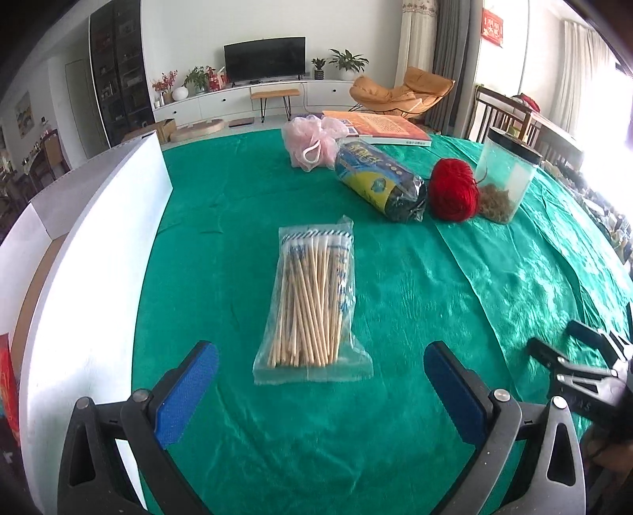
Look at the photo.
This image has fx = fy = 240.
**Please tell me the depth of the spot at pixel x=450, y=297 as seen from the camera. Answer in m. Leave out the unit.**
0.196

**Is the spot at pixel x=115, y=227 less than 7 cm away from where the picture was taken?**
No.

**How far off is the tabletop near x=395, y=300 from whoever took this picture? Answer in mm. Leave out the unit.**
195

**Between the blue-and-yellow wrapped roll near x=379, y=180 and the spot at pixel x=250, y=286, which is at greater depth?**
blue-and-yellow wrapped roll near x=379, y=180

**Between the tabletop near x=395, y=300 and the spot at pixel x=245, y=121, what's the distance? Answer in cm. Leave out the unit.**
262.5

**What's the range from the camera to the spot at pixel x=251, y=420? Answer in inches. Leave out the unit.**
5.2

